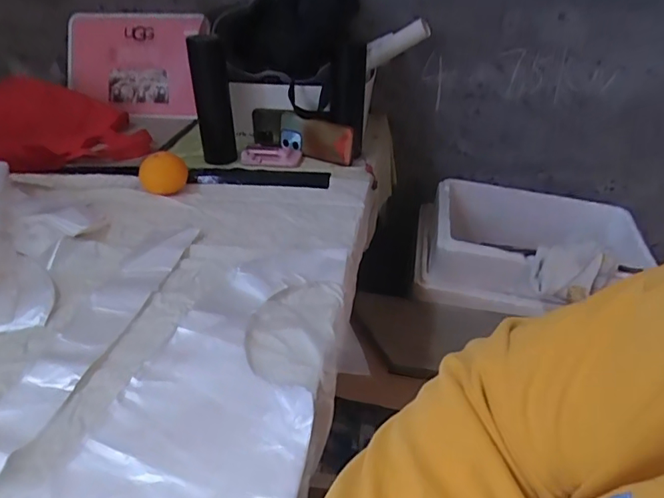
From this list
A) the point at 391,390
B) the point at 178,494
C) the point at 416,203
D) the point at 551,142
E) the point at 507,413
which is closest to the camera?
the point at 507,413

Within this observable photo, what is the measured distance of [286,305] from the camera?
0.604m

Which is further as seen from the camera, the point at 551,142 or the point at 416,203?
the point at 416,203

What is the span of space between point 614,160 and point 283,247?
78.2cm

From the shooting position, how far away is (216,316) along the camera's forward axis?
588 mm

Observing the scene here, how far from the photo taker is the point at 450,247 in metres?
0.966

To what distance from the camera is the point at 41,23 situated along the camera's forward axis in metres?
1.088

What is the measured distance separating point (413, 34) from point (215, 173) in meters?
0.411

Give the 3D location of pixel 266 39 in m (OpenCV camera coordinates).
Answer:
(-0.127, -0.405, 1.006)

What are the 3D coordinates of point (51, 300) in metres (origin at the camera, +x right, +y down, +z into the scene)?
(-0.336, 0.062, 0.626)

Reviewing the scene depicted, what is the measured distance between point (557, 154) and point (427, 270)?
388 mm

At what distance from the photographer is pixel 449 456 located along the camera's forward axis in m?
0.305

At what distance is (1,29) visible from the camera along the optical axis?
112.3 cm

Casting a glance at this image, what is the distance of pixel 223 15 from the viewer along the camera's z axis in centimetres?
98.7

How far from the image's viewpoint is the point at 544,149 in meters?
1.086

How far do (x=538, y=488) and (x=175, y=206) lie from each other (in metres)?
0.646

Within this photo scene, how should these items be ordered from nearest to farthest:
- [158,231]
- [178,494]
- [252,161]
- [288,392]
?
[178,494] → [288,392] → [158,231] → [252,161]

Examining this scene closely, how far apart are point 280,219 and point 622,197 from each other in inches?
32.02

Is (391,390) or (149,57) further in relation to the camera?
(149,57)

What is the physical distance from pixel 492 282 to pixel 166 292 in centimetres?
59.2

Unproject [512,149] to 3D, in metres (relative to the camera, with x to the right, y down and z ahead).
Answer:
(0.366, -0.202, 1.060)

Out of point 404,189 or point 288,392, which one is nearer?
point 288,392

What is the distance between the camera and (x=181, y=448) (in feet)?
1.515
